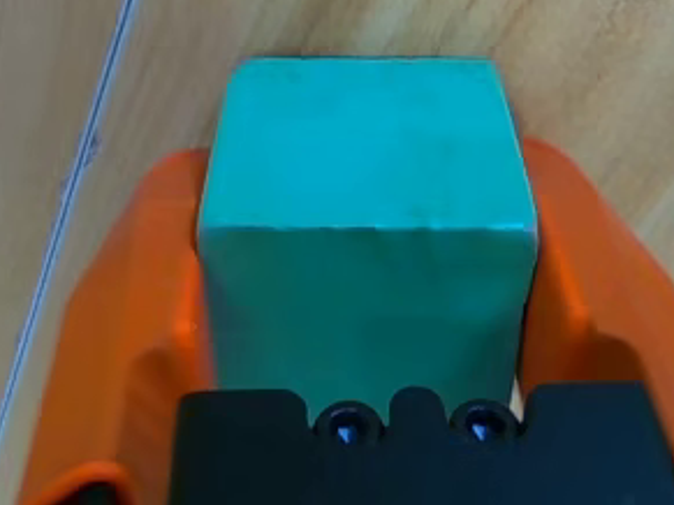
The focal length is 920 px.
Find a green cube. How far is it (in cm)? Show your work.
Location: (364, 221)
Opposite edges: (200, 237), (536, 237)
Size in pixels = 536 - 200 = 336 px
Physical size ~ 3.9 cm
Depth = focal length * physical size / size in pixels = 920 * 3.9 / 336 = 10.7 cm
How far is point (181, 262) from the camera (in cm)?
10.9
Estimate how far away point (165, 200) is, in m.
0.121
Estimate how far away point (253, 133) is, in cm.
12.0
